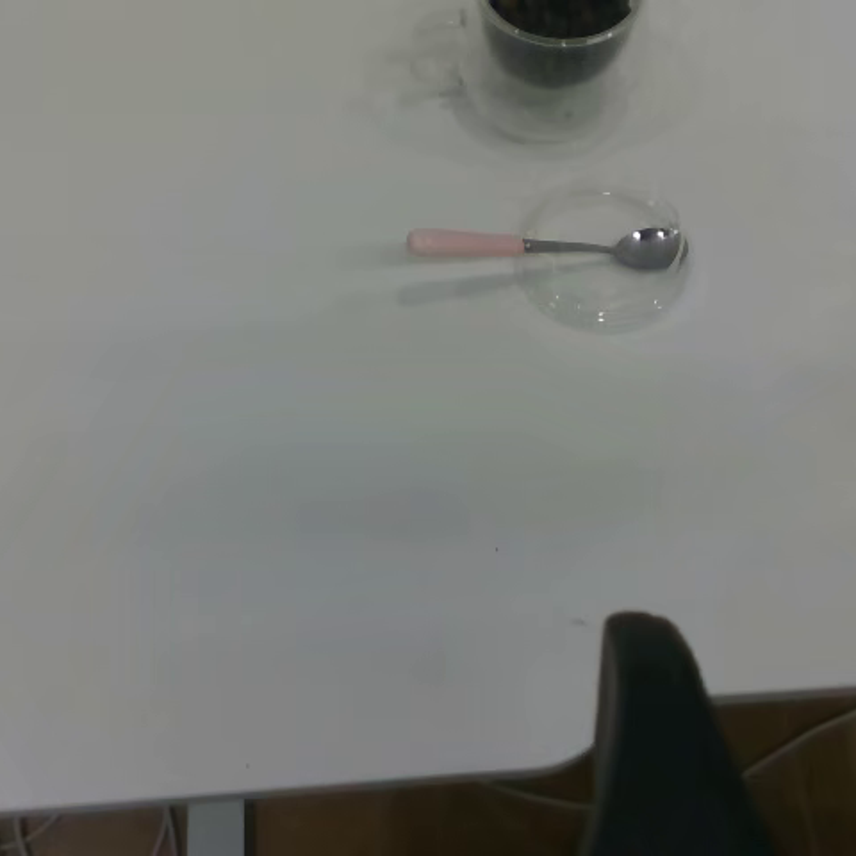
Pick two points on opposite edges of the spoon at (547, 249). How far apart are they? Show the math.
Actual size ≈ 14.1 cm
Opposite edges: (409, 249), (685, 249)
Size in the image = 685 − 409 = 276 px
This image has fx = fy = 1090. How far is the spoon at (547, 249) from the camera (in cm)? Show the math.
Distance = focal length × actual size ÷ size in the image = 1090 × 14.1 ÷ 276 = 55.7 cm
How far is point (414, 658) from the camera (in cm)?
47.3
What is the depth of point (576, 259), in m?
0.563
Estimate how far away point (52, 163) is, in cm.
59.3
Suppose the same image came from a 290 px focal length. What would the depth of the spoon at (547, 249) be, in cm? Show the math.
Distance = focal length × actual size ÷ size in the image = 290 × 14.1 ÷ 276 = 14.8 cm
